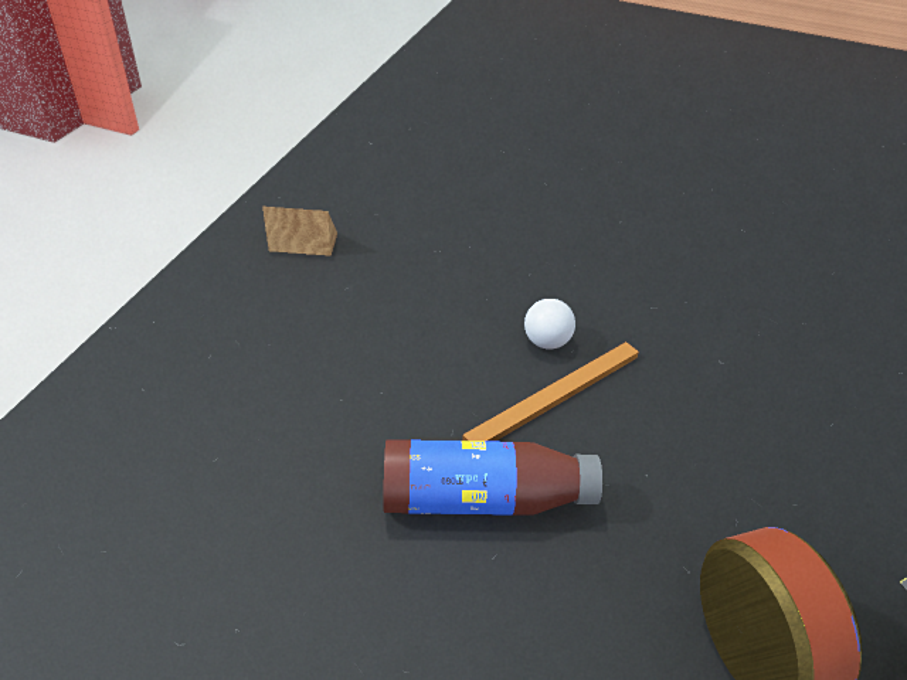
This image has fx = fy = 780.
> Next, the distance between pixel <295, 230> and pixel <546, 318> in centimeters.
About 23 cm.
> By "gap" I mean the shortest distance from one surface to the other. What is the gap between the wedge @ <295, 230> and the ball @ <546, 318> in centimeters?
About 18 cm.
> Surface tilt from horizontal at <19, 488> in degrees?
About 0°.
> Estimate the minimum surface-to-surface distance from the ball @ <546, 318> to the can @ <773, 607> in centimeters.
About 20 cm.
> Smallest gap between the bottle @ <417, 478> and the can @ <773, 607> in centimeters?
About 7 cm.
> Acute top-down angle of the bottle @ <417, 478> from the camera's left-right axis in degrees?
About 1°.
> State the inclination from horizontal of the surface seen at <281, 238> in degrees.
About 90°.
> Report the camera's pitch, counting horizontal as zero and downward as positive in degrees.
About 43°.
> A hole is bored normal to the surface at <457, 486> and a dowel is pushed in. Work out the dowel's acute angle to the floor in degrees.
About 38°.
